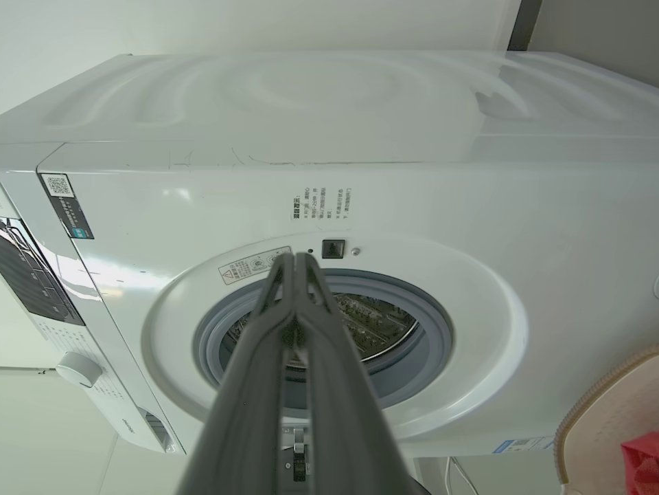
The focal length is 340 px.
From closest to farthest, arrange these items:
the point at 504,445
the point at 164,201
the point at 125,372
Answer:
the point at 164,201 → the point at 125,372 → the point at 504,445

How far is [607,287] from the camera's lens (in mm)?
377

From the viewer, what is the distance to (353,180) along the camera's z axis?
266mm

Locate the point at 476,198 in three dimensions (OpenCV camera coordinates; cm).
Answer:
(11.8, -4.0, 28.7)

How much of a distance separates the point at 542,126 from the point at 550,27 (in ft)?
1.779

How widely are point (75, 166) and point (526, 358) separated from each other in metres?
0.536

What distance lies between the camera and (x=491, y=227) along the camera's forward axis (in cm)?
30.9

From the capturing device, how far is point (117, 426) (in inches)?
21.93

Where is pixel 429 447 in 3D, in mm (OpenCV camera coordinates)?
(180, 364, 633)

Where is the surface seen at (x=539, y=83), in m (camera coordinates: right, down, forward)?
(0.291, -0.228, 0.491)

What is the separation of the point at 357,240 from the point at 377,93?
0.209 metres

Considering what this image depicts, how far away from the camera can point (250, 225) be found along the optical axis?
11.14 inches

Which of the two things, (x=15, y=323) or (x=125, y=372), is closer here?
(x=125, y=372)

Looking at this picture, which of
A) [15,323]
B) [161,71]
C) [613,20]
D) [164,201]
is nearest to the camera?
[164,201]

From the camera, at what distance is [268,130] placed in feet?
1.009

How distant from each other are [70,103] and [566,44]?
0.832 m

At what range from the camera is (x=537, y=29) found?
738mm

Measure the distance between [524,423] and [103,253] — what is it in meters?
0.680

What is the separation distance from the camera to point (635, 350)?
467 millimetres

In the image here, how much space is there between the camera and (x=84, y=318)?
1.155ft

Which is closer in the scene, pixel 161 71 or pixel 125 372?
pixel 125 372

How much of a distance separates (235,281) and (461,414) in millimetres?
429

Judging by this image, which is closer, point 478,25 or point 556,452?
point 556,452
